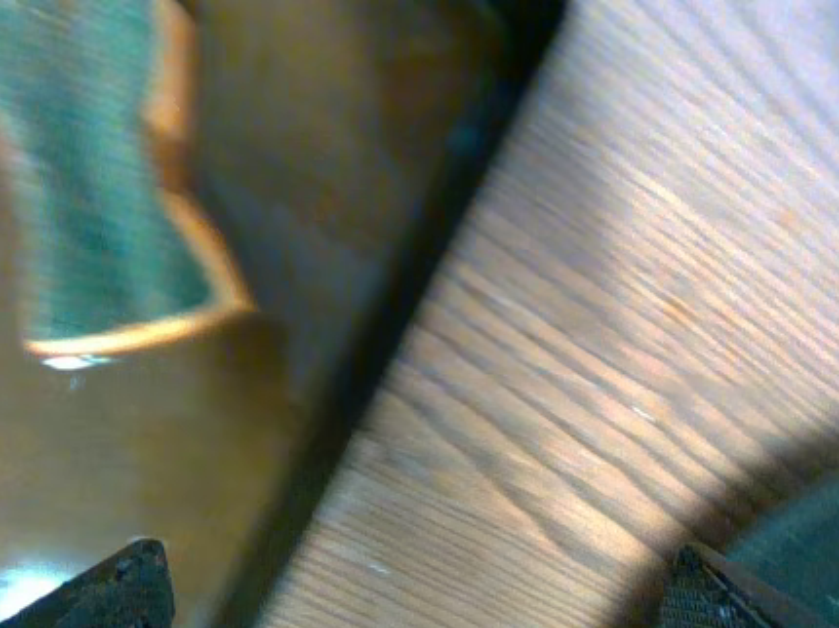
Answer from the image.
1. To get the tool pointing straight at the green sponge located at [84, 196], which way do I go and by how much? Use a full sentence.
For the TCP to aim directly at the green sponge located at [84, 196], the required in-plane correction is 8.4 centimetres to the left and 3.7 centimetres up.
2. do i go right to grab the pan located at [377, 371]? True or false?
false
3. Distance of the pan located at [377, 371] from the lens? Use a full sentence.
Relative to the camera, the pan located at [377, 371] sits at a depth of 21.1 centimetres.
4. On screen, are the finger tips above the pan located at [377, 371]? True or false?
False.
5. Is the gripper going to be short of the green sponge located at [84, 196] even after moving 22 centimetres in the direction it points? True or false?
false
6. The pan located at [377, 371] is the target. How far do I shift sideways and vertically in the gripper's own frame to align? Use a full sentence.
In the gripper's frame, pointing the fingers straight at the pan located at [377, 371] calls for a shift of 1.3 centimetres to the left and 2.7 centimetres down.
